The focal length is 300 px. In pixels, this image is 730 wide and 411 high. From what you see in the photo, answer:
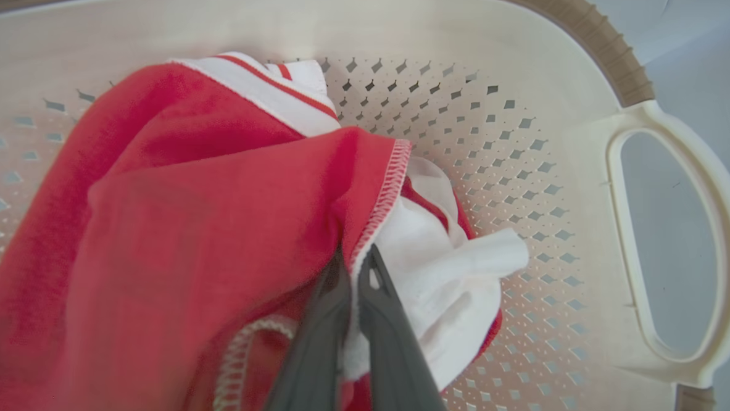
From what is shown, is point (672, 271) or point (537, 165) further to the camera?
point (672, 271)

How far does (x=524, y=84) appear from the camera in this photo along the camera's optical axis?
0.414 ft

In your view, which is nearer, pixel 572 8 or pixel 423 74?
pixel 572 8

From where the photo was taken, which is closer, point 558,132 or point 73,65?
point 73,65

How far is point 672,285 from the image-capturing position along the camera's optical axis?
27.8 cm

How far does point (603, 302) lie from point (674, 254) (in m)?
0.25

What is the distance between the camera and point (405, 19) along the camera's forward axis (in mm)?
108

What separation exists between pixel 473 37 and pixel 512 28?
0.046 ft

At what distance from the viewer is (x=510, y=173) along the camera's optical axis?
15.9 cm

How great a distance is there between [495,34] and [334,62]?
6.4 centimetres

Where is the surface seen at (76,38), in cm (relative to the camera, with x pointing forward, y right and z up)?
(8.1, -8.4, 4.9)

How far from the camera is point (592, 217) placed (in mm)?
131

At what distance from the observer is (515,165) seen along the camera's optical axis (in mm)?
154

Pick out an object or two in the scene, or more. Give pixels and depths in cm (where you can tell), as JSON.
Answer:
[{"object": "clothes", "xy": [185, 228]}, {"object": "basket wall", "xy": [587, 29], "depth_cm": 10.1}]

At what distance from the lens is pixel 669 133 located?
101 mm

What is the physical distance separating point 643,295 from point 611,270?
0.01 m

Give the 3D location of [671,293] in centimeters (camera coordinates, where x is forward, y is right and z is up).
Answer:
(27.6, 29.0, -8.4)

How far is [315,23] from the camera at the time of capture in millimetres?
103
